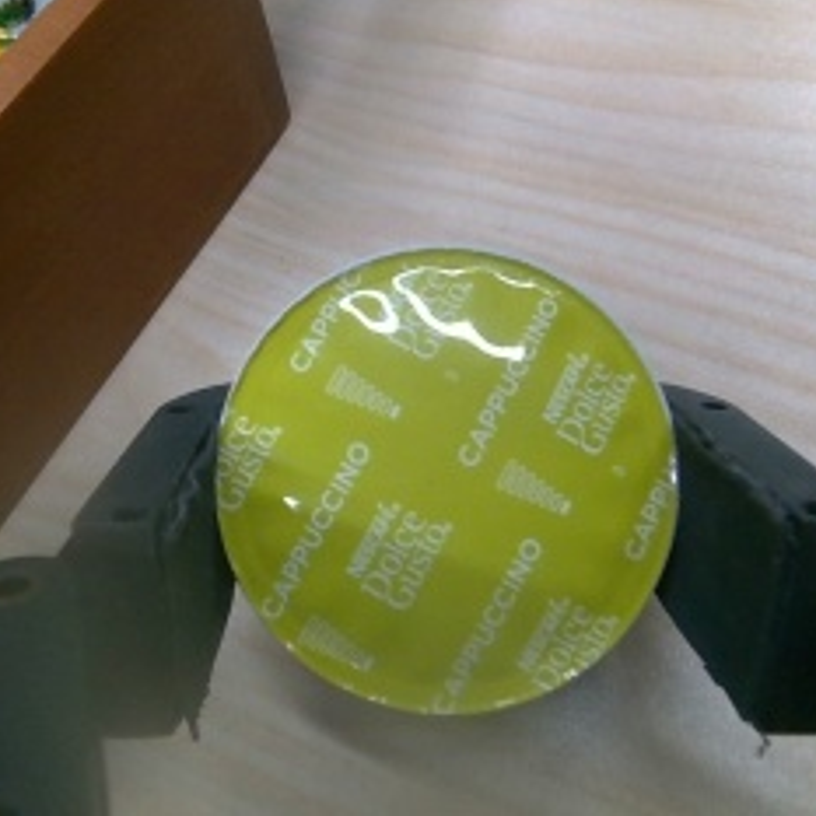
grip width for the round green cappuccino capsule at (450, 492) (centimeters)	4.9
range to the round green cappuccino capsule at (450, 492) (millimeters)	79
